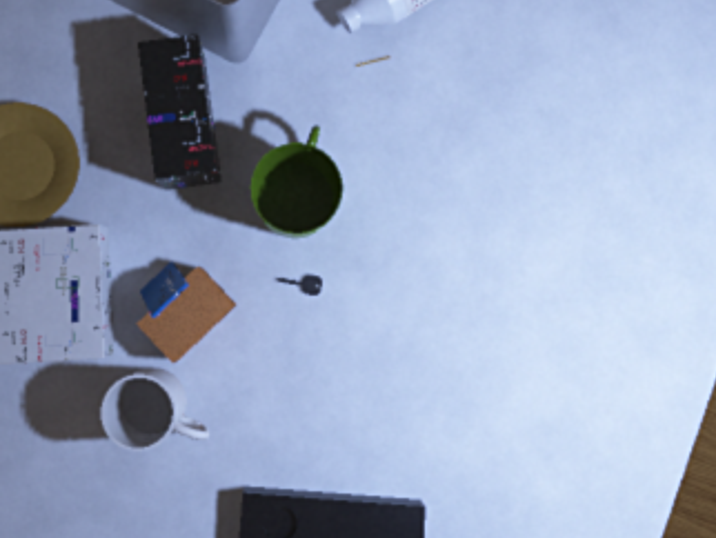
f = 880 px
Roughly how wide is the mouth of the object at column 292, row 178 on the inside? 3.7 inches
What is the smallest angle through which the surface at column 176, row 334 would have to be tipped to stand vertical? 89 deg
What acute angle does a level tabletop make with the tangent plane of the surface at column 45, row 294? 0 deg
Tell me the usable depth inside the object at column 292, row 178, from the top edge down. 4.2 inches
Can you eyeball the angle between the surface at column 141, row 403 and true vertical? 90 deg
